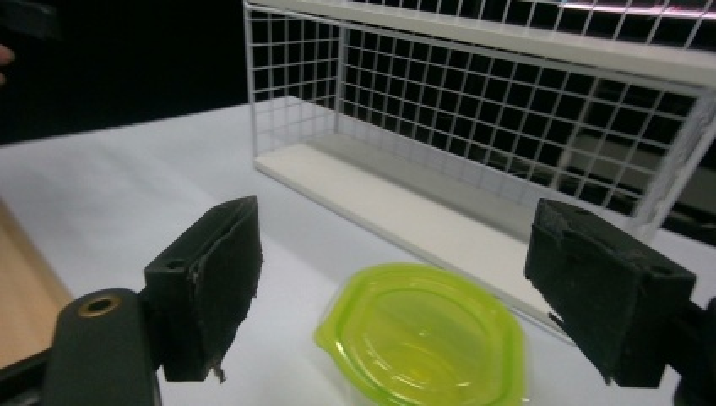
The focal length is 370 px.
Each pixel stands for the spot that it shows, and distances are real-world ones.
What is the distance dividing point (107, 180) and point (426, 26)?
1.238ft

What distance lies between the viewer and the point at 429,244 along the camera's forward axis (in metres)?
0.349

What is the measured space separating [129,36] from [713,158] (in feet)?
2.643

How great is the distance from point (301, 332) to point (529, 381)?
160 mm

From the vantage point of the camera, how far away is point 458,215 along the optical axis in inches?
15.63

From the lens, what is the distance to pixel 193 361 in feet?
0.230

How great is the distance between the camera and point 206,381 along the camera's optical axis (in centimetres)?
22.6

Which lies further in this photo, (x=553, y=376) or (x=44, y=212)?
(x=44, y=212)

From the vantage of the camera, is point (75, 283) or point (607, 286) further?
point (75, 283)

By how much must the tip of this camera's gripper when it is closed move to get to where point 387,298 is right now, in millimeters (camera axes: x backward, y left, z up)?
(-109, -9, -51)

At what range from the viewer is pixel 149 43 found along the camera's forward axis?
591 millimetres

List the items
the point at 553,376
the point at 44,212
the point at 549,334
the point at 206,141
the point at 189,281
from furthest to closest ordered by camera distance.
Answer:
the point at 206,141 → the point at 44,212 → the point at 549,334 → the point at 553,376 → the point at 189,281

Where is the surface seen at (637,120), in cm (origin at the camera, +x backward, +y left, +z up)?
(-41.2, -31.7, 9.2)

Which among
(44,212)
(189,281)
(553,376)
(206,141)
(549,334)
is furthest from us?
(206,141)

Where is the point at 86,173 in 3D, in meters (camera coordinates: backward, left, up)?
(-0.419, 0.311, 0.034)

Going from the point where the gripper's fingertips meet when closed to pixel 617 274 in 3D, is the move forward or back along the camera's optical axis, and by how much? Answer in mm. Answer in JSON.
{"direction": "back", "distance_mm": 45}

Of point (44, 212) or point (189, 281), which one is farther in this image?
point (44, 212)

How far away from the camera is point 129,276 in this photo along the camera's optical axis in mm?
293

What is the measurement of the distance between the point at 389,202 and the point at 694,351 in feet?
1.150

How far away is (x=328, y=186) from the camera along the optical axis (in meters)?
0.427

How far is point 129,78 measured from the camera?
1.929 feet

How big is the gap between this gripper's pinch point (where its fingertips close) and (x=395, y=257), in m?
0.241

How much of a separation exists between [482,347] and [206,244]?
0.171 meters

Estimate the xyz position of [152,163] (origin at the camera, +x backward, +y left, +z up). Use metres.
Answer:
(-0.455, 0.255, 0.049)

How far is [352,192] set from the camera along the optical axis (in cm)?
42.1

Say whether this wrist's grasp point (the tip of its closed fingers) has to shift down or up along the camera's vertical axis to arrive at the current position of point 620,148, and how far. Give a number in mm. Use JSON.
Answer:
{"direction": "up", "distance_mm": 71}
